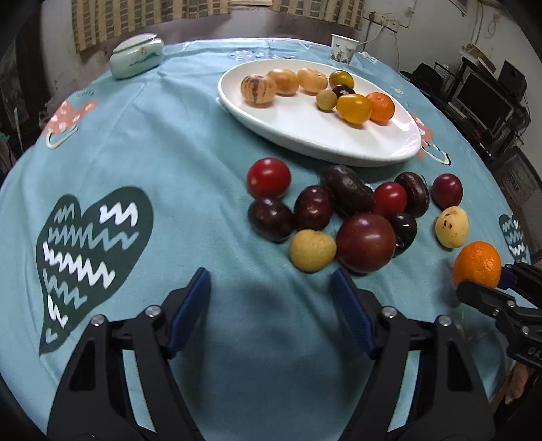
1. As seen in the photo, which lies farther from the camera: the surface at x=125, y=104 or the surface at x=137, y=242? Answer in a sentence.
In this photo, of the surface at x=125, y=104 and the surface at x=137, y=242, the more distant one is the surface at x=125, y=104.
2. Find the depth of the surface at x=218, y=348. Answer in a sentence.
The camera sees the surface at x=218, y=348 at a depth of 9.6cm.
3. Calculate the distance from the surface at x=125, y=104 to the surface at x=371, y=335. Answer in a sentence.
The real-world distance between the surface at x=125, y=104 and the surface at x=371, y=335 is approximately 37.6cm.
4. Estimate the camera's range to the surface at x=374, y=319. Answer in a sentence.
The camera sees the surface at x=374, y=319 at a depth of 6.9cm.
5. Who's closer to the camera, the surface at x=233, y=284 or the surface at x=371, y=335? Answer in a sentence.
When the surface at x=233, y=284 and the surface at x=371, y=335 are compared by distance to the camera, the closer is the surface at x=371, y=335.
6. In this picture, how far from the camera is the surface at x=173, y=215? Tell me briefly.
Measured from the camera, the surface at x=173, y=215 is 13.9cm away.
